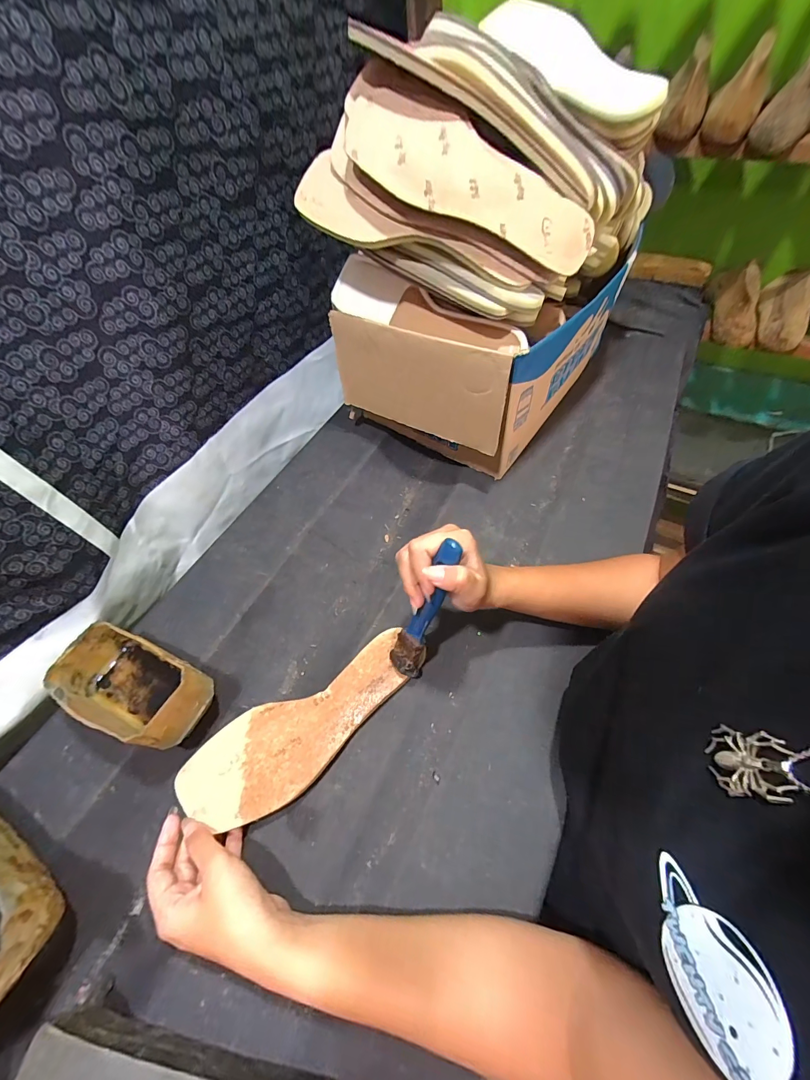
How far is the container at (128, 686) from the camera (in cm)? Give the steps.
Edge pixels: (62, 653), (195, 728)
Actual span ≈ 14.4 cm
Apparent span = √((195 - 62)² + (728 - 653)²) = 153 px
Focal length ≈ 390 px
Distance from the camera = focal length × actual span / apparent span = 390 × 14.4 / 153 = 36.7 cm
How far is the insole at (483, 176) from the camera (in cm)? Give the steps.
Edge pixels: (345, 121), (593, 237)
Actual span ≈ 24.6 cm
Apparent span = √((593 - 345)² + (237 - 121)²) = 274 px
Distance from the camera = focal length × actual span / apparent span = 390 × 24.6 / 274 = 35.0 cm
